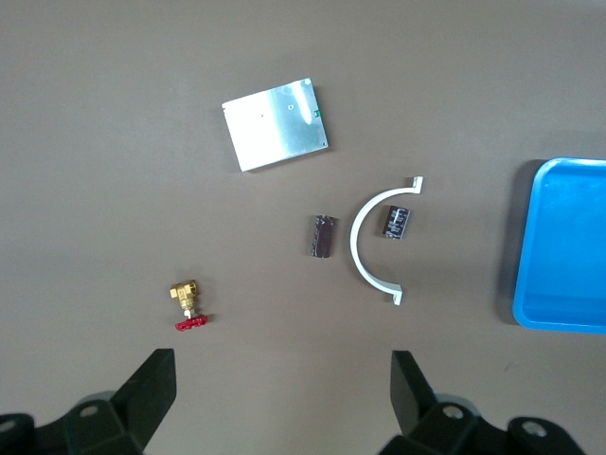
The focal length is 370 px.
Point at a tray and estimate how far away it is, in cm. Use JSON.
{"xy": [561, 286], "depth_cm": 58.3}
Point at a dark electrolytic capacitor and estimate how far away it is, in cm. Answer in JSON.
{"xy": [396, 220], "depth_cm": 54.5}
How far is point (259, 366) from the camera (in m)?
0.619
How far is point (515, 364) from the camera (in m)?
0.609
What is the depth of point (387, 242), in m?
0.581
